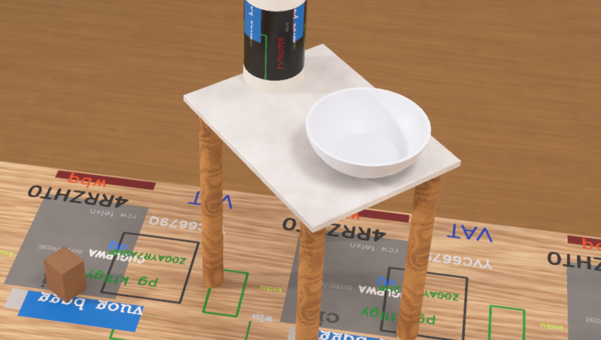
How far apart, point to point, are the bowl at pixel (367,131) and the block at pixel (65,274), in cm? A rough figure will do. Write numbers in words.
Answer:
thirty-six centimetres
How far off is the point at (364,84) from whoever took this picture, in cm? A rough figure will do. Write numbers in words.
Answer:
one hundred sixteen centimetres
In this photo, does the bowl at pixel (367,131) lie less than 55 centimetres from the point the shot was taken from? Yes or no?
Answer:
no
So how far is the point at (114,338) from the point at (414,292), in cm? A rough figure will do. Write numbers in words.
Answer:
thirty-one centimetres
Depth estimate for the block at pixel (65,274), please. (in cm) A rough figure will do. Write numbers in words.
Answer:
one hundred twenty-three centimetres
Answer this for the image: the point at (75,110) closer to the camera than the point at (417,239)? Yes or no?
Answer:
no
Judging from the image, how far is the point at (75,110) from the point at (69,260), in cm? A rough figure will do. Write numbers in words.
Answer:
one hundred fifty-two centimetres
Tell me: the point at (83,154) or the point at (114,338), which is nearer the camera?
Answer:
the point at (114,338)
